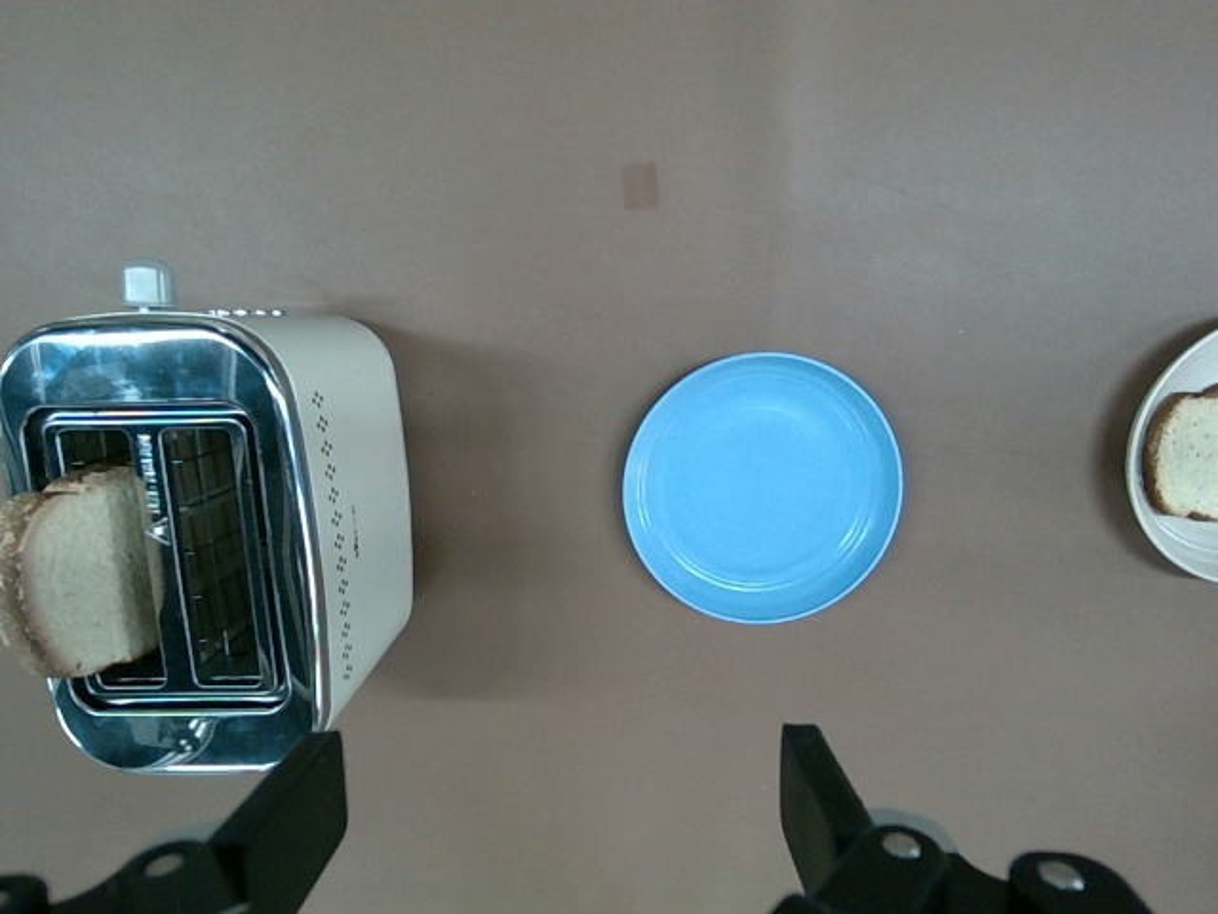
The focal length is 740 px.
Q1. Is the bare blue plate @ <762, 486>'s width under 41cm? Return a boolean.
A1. true

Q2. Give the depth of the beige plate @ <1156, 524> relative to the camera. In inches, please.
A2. Relative to the camera, the beige plate @ <1156, 524> sits at a depth of 20.9in.

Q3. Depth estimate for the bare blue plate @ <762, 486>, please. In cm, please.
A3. The estimated depth of the bare blue plate @ <762, 486> from the camera is 54.0cm.

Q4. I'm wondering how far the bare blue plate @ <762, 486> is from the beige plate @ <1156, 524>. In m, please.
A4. distance from the beige plate @ <1156, 524> to the bare blue plate @ <762, 486> is roughly 0.286m

